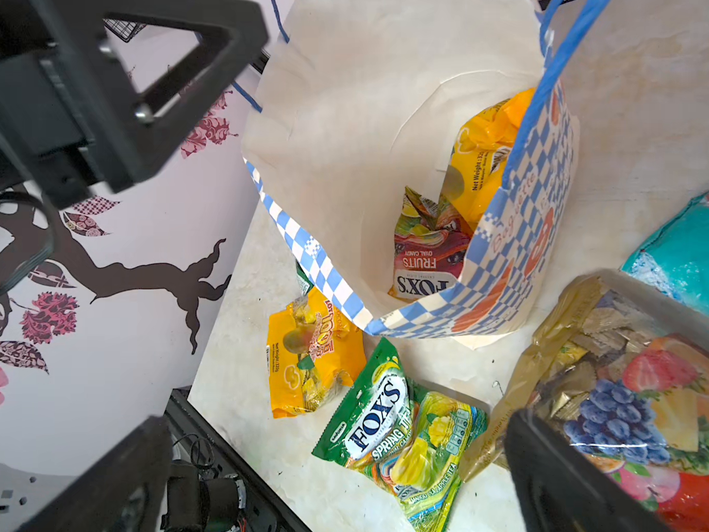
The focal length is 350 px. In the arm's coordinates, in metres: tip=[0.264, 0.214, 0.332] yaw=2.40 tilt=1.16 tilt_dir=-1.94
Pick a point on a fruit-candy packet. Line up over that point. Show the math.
Fruit-candy packet: pixel (315, 354)
Where the gripper would land: (578, 461)
Gap right in the picture ≈ -0.249 m
Gap up in the picture ≈ 0.109 m
Picture right, in the arm's axes = (cos(yaw), sin(yaw)) = (cos(2.40), sin(2.40)) = (-0.737, 0.675)
Picture up, in the arm's axes = (-sin(yaw), cos(yaw)) = (-0.675, -0.737)
Move = gap right * picture right + gap up * picture up = -0.249 * (-0.737, 0.675) + 0.109 * (-0.675, -0.737) = (0.110, -0.248) m
Target = tip + move = (0.264, 0.214) + (0.110, -0.248) = (0.374, -0.034) m
Length of the move = sqrt(0.110^2 + (-0.248)^2) = 0.271 m
Lined up before moving (within 0.02 m)? 0.271 >= 0.02, so no
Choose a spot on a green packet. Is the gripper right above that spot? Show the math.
Green packet: pixel (401, 432)
Where the gripper would land: (578, 461)
Gap right in the picture ≈ -0.155 m
Gap up in the picture ≈ 0.025 m
Picture right, in the arm's axes = (cos(yaw), sin(yaw)) = (cos(2.40), sin(2.40)) = (-0.737, 0.675)
Picture up, in the arm's axes = (-sin(yaw), cos(yaw)) = (-0.675, -0.737)
Move = gap right * picture right + gap up * picture up = -0.155 * (-0.737, 0.675) + 0.025 * (-0.675, -0.737) = (0.097, -0.123) m
Target = tip + move = (0.264, 0.214) + (0.097, -0.123) = (0.361, 0.091) m
Length of the move = sqrt(0.097^2 + (-0.123)^2) = 0.157 m
Lined up (within 0.02 m)? 0.157 >= 0.02, so no
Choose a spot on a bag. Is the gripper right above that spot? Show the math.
Bag: pixel (415, 40)
Where the gripper would land: (578, 461)
Gap right in the picture ≈ -0.013 m
Gap up in the picture ≈ 0.376 m
Picture right, in the arm's axes = (cos(yaw), sin(yaw)) = (cos(2.40), sin(2.40)) = (-0.737, 0.675)
Picture up, in the arm's axes = (-sin(yaw), cos(yaw)) = (-0.675, -0.737)
Move = gap right * picture right + gap up * picture up = -0.013 * (-0.737, 0.675) + 0.376 * (-0.675, -0.737) = (-0.244, -0.286) m
Target = tip + move = (0.264, 0.214) + (-0.244, -0.286) = (0.020, -0.072) m
Length of the move = sqrt((-0.244)^2 + (-0.286)^2) = 0.376 m
Lined up (within 0.02 m)? 0.376 >= 0.02, so no
